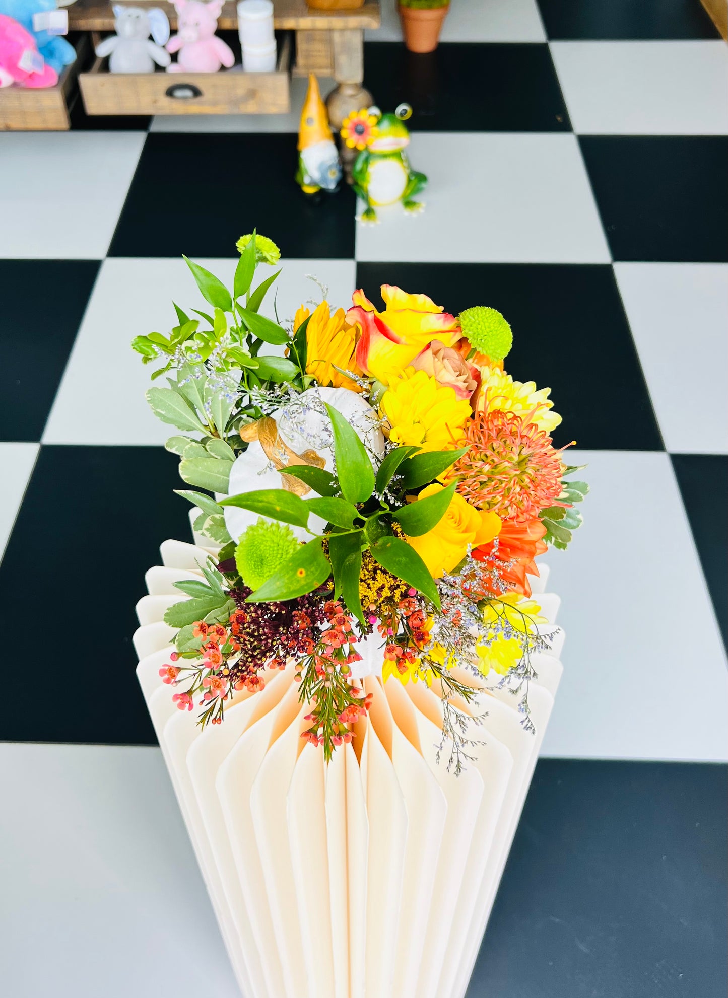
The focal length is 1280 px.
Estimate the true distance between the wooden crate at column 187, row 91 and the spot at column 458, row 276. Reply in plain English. The distance is about 0.55 meters.
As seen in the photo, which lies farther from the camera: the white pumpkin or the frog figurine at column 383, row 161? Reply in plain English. It would be the frog figurine.
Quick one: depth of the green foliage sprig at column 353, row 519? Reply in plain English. I'd say 0.94 meters.
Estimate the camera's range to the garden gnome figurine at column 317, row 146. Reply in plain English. The depth is 2.04 meters.
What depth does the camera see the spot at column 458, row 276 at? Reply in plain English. The camera is 2.00 meters from the spot at column 458, row 276.
